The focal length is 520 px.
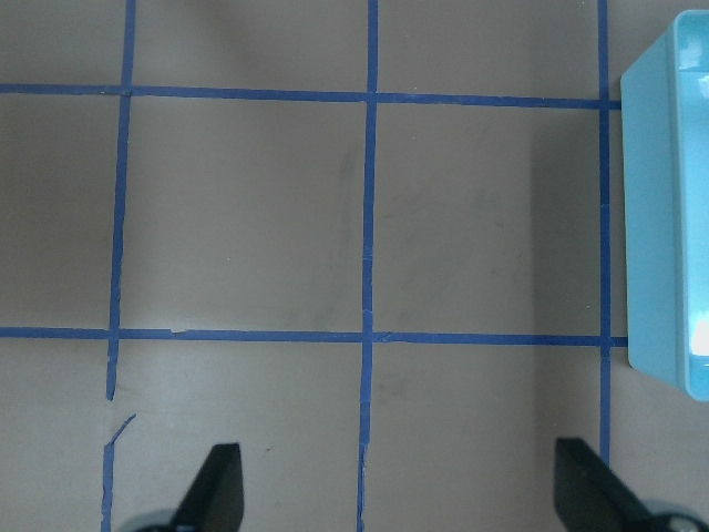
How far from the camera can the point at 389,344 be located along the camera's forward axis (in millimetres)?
507

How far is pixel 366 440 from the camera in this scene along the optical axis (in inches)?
19.78

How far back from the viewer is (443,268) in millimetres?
511

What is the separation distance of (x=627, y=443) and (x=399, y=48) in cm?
45.5

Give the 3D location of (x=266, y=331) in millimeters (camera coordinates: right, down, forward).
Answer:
(-88, 64, 504)

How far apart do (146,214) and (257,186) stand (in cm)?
11.1

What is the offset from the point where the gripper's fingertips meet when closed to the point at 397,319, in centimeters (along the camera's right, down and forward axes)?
(2.8, -0.5, 34.8)

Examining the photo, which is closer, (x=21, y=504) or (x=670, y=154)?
(x=670, y=154)

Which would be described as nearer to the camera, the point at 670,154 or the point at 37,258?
the point at 670,154

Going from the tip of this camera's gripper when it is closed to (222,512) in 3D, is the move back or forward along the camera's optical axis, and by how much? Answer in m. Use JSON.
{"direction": "back", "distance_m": 0.035}

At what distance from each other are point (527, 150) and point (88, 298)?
1.502 feet

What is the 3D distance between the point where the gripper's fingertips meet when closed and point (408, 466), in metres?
0.371

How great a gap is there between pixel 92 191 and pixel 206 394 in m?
0.228

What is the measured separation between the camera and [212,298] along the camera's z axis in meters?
0.504

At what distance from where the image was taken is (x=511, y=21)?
0.522 meters

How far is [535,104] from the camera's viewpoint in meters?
0.520

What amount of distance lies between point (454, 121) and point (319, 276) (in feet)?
0.675

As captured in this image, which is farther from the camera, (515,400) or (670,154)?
(515,400)

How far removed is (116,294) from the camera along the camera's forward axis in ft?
1.644

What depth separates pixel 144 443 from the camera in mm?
497

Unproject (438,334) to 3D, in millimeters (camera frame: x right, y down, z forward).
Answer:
(80, 67, 508)

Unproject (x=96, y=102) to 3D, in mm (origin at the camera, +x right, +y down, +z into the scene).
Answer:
(-256, -161, 507)

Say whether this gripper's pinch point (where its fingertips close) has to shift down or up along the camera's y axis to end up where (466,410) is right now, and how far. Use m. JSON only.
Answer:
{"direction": "down", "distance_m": 0.084}

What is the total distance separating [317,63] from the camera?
515mm

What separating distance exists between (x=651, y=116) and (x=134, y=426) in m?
0.567
